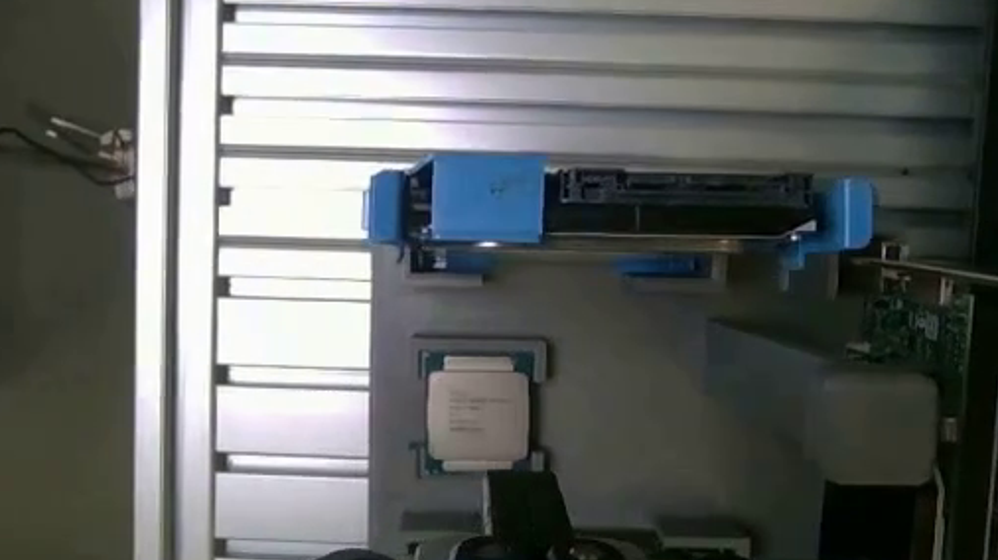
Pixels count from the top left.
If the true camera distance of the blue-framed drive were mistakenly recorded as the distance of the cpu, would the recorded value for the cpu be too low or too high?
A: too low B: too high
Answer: A
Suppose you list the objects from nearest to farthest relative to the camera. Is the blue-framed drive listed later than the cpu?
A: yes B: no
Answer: B
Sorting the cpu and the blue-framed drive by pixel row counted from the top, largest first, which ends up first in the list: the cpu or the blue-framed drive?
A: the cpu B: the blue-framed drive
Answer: A
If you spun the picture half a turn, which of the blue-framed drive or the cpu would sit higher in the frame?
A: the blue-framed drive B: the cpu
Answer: B
